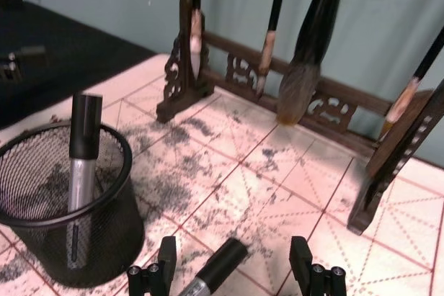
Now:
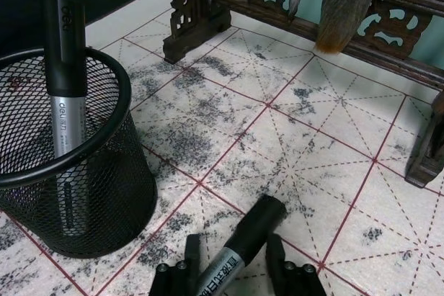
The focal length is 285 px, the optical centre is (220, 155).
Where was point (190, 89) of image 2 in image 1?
[177, 146]
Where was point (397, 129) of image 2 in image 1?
[344, 186]
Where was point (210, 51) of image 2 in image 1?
[196, 114]
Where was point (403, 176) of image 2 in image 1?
[345, 225]
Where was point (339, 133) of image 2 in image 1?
[297, 188]
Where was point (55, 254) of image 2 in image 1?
[56, 284]
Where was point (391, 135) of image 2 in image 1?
[339, 191]
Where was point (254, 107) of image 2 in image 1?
[229, 164]
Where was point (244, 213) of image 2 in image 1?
[214, 252]
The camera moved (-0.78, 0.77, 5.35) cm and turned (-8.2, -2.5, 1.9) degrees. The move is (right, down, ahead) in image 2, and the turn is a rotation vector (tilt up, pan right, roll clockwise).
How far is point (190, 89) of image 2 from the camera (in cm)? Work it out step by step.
In image 1: (177, 146)
Lens distortion: small
With the camera's turn undone = (177, 146) rotated by (8.2, 2.5, -1.9) degrees = (188, 106)
Parallax in y = 106 - 89 = 17 px
Pixels from centre = 106 - 155 = -49 px
Depth = (focal length * move down - pixels from centre * move ahead) / parallax = (285 * 0.77 - (-49) * 5.35) / 17 = (219.45 - (-262.15)) / 17 = 481.6 / 17 = 28.3 cm
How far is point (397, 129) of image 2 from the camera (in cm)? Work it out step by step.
In image 1: (344, 186)
Lens distortion: small
With the camera's turn undone = (344, 186) rotated by (8.2, 2.5, -1.9) degrees = (359, 141)
Parallax in x = 359 - 397 = -38 px
Pixels from centre = 359 - 220 = 139 px
Depth = (focal length * move right - pixels from centre * move ahead) / parallax = (285 * (-0.78) - 139 * 5.35) / (-38) = (-222.3 - 743.65) / (-38) = -965.95 / (-38) = 25.4 cm
